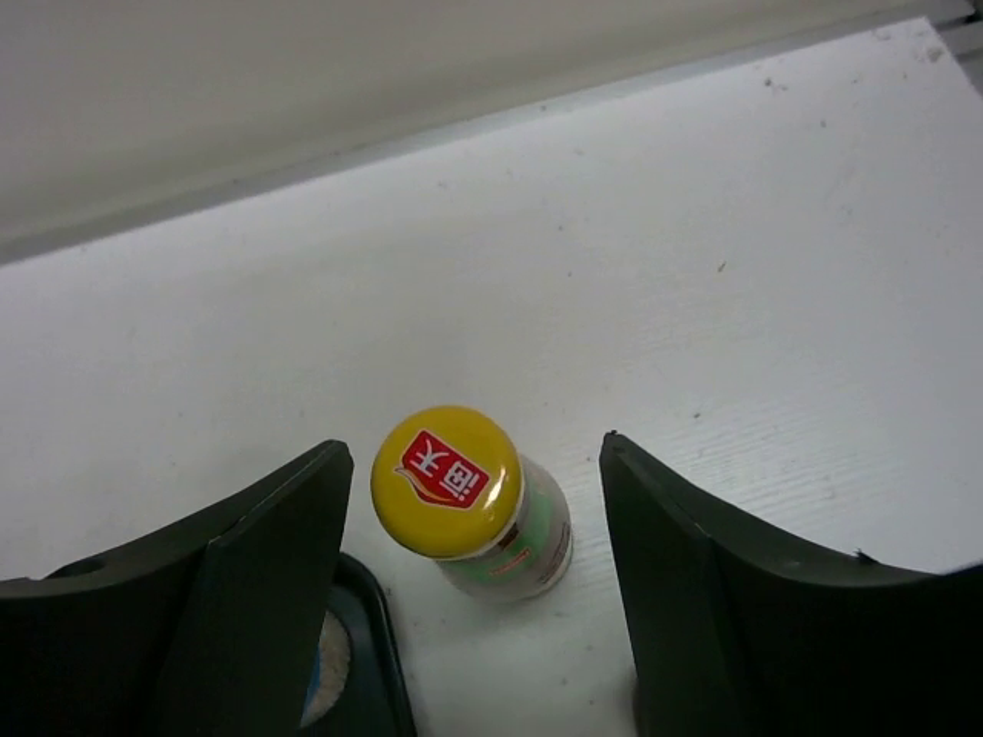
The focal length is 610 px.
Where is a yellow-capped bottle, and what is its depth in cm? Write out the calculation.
Position in the image: (458, 498)
Opposite edges: (426, 556), (521, 456)
Span in the image = sqrt((521 - 426)^2 + (556 - 456)^2) = 138 px
True span ≈ 2.9 cm
Distance from the camera = focal length * true span / span in the image = 610 * 2.9 / 138 = 12.8 cm
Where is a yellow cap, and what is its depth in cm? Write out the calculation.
Position in the image: (446, 469)
Opposite edges: (446, 407), (446, 558)
Span in the image = 558 - 407 = 151 px
True span ≈ 3.2 cm
Distance from the camera = focal length * true span / span in the image = 610 * 3.2 / 151 = 12.9 cm
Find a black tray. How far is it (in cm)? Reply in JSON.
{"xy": [374, 702], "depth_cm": 28.7}
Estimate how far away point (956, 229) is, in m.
0.337
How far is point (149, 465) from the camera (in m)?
0.345
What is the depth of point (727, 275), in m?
0.343
